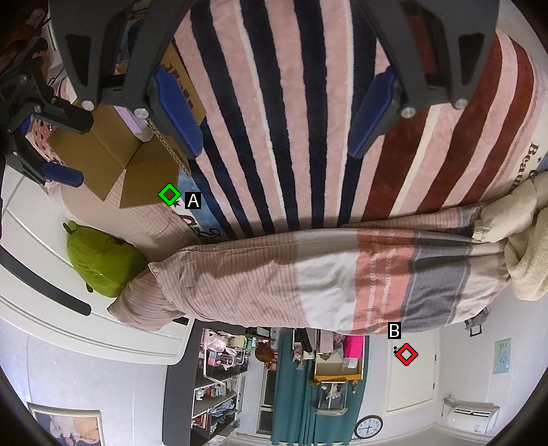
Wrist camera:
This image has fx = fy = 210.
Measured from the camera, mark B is 80.0 inches away.
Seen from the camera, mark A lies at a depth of 9.9 inches.
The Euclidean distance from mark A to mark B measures 131.6 inches.
